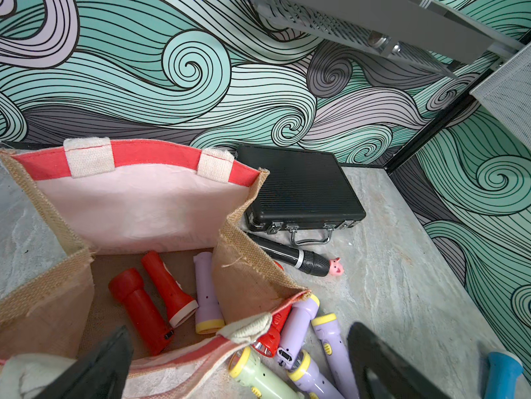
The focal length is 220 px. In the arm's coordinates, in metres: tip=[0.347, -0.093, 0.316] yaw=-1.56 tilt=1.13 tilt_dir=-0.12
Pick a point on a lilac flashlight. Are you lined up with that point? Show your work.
Lilac flashlight: at (303, 308)
Going straight down, the gripper lands at: (206, 352)
Error right in the image: about 0.200 m
Error up in the image: about 0.085 m
Image right, in the arm's axes = (cos(yaw), sin(yaw)) = (cos(-1.56), sin(-1.56)) = (0.011, -1.000)
Image up, in the arm's axes = (-sin(yaw), cos(yaw)) = (1.000, 0.011)
Move = error right * image right + error up * image up = 0.200 * (0.011, -1.000) + 0.085 * (1.000, 0.011) = (0.087, -0.199) m
New position = tip + move = (0.347, -0.093) + (0.087, -0.199) = (0.434, -0.292) m
Distance to move = sqrt(0.087^2 + (-0.199)^2) = 0.217 m
Lined up (within 0.02 m)? 0.217 >= 0.02, so no
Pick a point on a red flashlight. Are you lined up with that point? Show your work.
Red flashlight: at (182, 305)
Going straight down, the gripper lands at: (206, 352)
Error right in the image: about -0.015 m
Error up in the image: about 0.071 m
Image right, in the arm's axes = (cos(yaw), sin(yaw)) = (cos(-1.56), sin(-1.56)) = (0.011, -1.000)
Image up, in the arm's axes = (-sin(yaw), cos(yaw)) = (1.000, 0.011)
Move = error right * image right + error up * image up = -0.015 * (0.011, -1.000) + 0.071 * (1.000, 0.011) = (0.071, 0.016) m
New position = tip + move = (0.347, -0.093) + (0.071, 0.016) = (0.418, -0.077) m
Distance to move = sqrt(0.071^2 + 0.016^2) = 0.073 m
Lined up (within 0.02 m)? 0.073 >= 0.02, so no
